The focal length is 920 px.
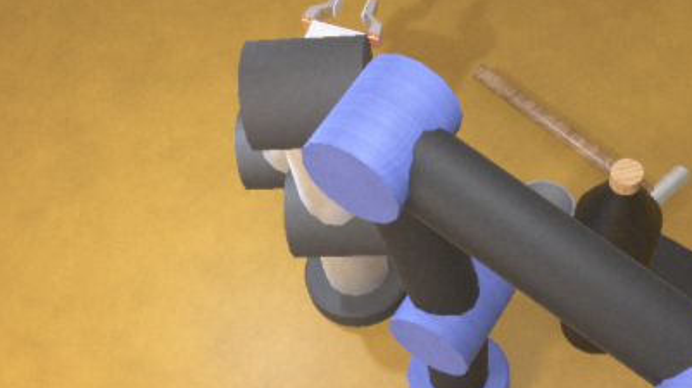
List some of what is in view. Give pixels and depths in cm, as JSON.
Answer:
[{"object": "hammer", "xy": [572, 135], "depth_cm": 124.3}]

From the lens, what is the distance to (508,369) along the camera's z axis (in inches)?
41.57

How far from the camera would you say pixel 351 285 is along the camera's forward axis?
1119mm

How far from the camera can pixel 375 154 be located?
694 mm

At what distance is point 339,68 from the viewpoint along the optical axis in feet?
2.753

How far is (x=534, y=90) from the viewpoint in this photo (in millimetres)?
1328

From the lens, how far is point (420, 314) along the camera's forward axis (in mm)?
881

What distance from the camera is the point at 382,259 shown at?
1.115 m
